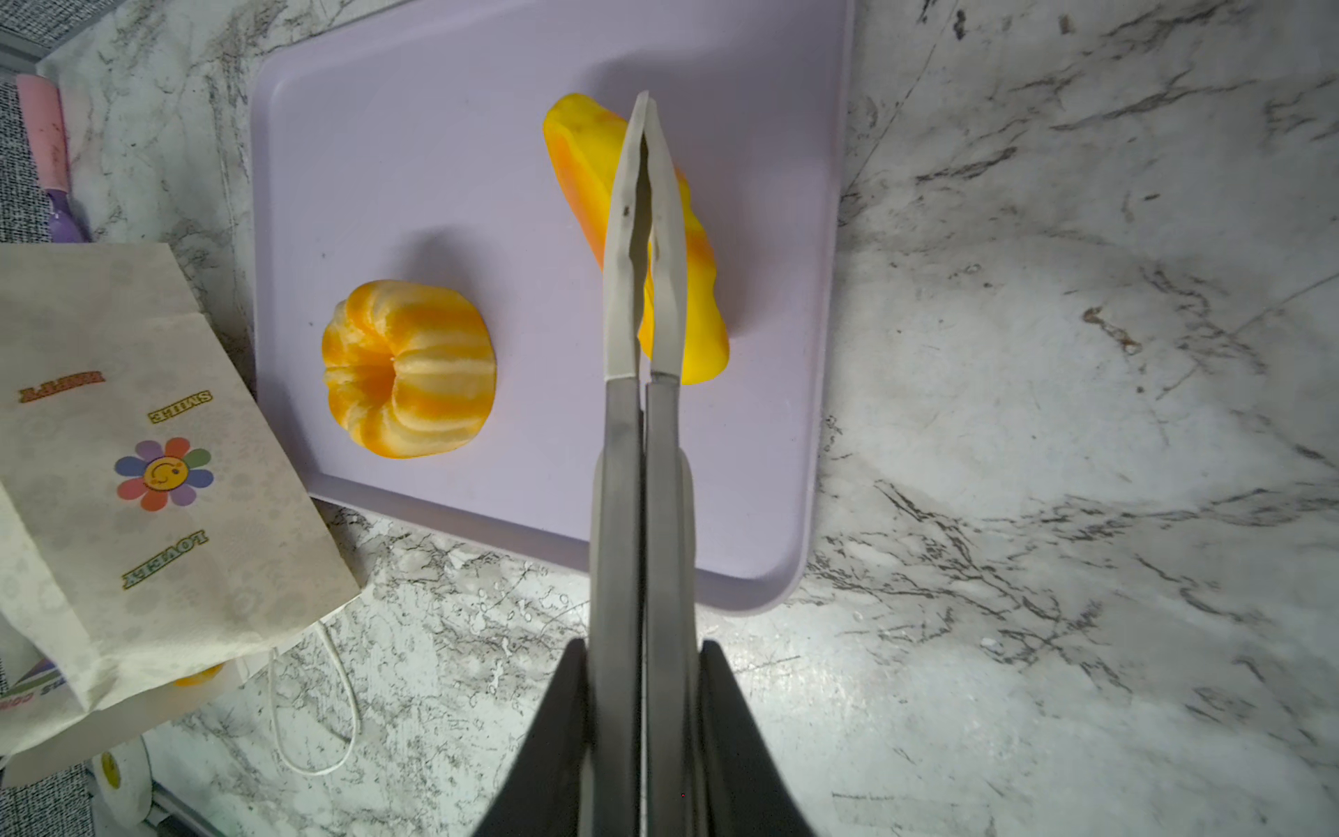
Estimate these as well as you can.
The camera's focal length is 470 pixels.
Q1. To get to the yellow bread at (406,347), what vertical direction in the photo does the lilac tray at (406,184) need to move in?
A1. down

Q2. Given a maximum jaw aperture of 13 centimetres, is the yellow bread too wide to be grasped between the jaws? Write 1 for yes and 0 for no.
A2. 0

